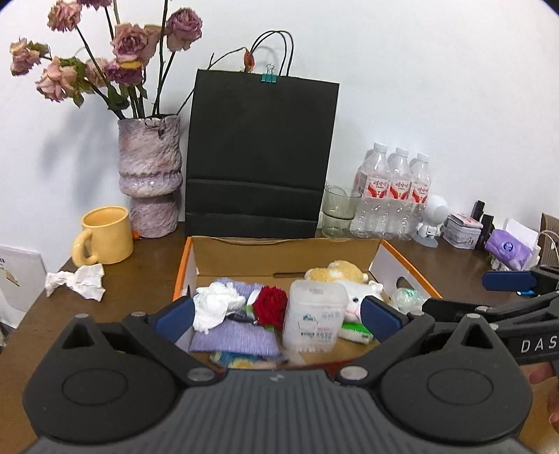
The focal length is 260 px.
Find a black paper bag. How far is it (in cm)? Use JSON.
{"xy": [258, 154], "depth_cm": 44.5}
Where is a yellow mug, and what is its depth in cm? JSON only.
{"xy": [104, 236], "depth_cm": 36.9}
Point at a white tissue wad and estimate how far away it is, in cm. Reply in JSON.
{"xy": [215, 307], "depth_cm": 29.6}
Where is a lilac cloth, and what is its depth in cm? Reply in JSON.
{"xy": [232, 337], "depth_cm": 27.8}
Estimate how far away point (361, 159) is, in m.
0.579
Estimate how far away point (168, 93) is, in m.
0.466
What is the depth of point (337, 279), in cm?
33.6
